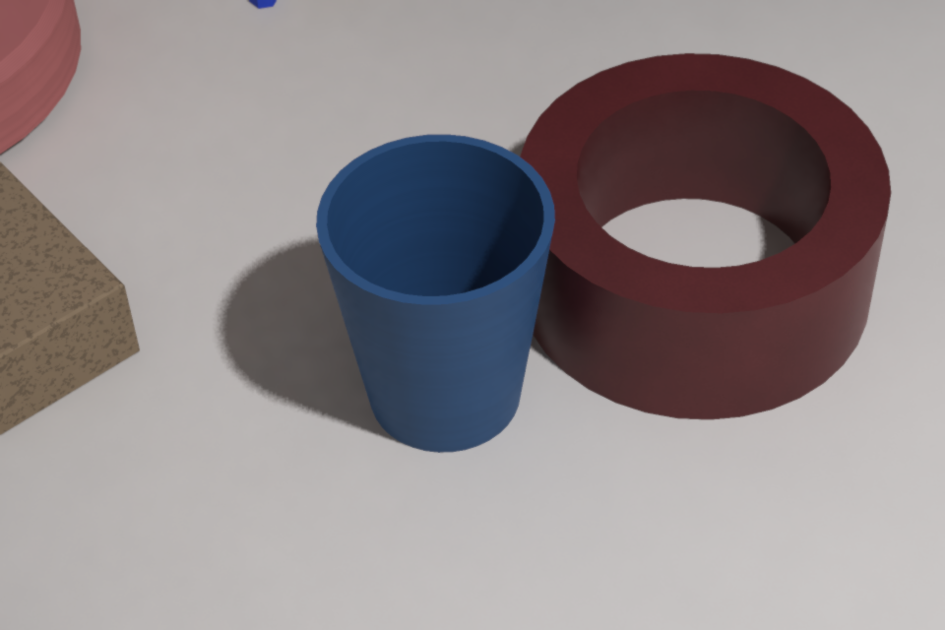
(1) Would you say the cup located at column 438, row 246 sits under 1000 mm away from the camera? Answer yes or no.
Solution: Yes
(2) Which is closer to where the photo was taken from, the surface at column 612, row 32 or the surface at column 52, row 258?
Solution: The surface at column 52, row 258
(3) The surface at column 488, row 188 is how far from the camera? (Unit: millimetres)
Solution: 553 mm
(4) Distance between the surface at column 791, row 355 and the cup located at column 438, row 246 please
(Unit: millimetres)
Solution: 109 mm
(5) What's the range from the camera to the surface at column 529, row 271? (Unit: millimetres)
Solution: 514 mm
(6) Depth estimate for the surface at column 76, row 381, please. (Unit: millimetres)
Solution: 586 mm
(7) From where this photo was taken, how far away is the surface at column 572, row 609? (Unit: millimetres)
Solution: 532 mm
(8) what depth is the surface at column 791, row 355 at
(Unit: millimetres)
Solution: 562 mm
